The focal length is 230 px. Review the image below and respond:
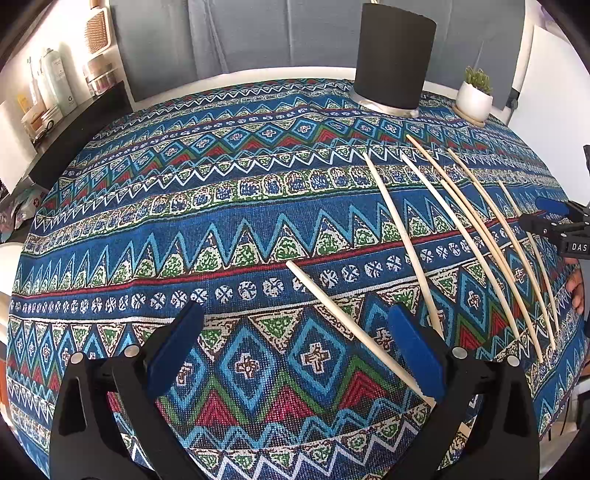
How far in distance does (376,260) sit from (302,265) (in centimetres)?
4.7

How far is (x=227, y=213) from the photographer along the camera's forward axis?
154mm

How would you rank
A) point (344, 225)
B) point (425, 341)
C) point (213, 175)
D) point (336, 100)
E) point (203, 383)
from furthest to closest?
point (336, 100) → point (213, 175) → point (344, 225) → point (203, 383) → point (425, 341)

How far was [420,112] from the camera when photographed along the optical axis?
0.287 metres

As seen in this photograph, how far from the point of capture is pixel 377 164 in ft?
0.621

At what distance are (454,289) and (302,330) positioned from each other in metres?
0.103

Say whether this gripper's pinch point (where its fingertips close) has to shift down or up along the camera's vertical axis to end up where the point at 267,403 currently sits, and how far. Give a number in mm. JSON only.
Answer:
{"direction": "down", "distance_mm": 44}

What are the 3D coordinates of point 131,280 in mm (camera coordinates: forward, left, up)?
(124, 110, -26)

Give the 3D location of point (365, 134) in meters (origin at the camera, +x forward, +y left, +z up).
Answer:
(0.220, -0.078, 0.115)

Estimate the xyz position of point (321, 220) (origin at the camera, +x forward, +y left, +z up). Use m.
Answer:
(0.152, -0.018, 0.013)

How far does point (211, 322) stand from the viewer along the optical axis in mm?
113

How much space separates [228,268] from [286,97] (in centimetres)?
27.1

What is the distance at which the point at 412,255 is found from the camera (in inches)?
5.32

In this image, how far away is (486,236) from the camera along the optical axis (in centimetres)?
14.0

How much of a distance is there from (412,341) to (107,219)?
0.242m

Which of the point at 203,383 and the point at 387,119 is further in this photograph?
the point at 387,119

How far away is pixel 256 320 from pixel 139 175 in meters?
0.193

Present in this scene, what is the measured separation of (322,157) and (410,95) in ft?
0.638

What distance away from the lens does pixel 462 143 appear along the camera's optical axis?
23.9 cm

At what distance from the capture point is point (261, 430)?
0.263 feet

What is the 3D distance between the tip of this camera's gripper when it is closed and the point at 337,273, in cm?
3.0

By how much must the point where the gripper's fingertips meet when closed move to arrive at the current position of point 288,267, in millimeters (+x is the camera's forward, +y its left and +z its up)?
(2, 3, 19)

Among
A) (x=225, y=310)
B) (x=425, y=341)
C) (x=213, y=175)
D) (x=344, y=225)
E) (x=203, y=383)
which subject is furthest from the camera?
(x=213, y=175)

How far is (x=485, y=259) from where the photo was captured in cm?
13.2

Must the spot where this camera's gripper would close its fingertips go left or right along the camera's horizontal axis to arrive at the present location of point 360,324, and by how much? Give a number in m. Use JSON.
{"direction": "right", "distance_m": 0.036}

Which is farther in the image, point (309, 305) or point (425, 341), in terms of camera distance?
point (309, 305)

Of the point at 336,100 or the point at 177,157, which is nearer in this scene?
the point at 177,157
